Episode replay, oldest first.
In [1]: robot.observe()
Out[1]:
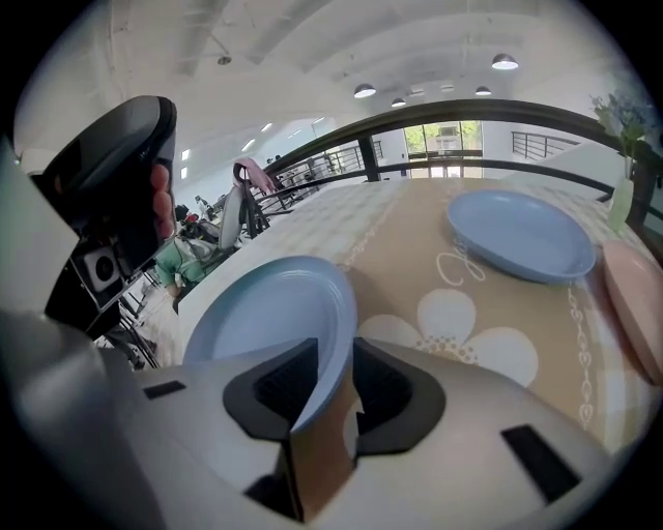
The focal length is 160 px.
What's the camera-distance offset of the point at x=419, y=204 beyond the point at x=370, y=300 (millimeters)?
158
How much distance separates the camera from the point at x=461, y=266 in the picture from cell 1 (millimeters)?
170
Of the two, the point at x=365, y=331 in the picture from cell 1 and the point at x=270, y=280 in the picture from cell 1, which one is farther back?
point at x=270, y=280 in the picture from cell 1
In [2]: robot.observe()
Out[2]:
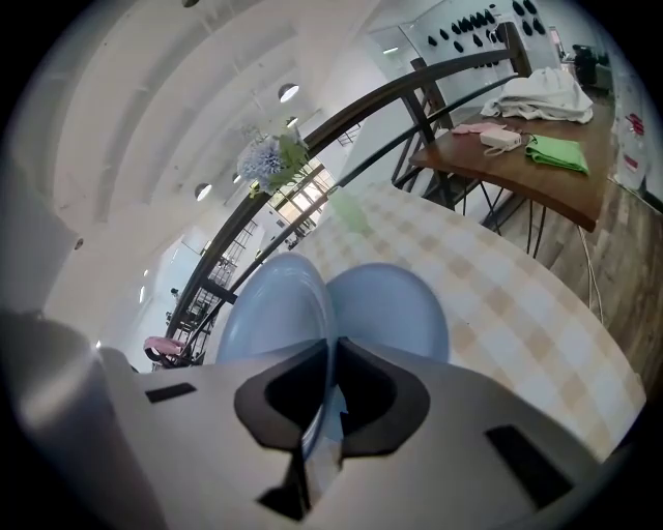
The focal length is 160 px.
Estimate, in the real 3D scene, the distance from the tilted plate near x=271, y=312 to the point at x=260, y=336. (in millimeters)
30
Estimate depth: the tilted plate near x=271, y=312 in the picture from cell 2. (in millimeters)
151
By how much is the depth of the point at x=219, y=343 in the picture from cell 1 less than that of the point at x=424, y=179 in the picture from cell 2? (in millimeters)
1894
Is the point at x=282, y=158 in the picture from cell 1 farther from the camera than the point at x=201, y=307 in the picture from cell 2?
No.
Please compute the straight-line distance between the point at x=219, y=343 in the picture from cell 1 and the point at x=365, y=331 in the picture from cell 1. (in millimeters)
180
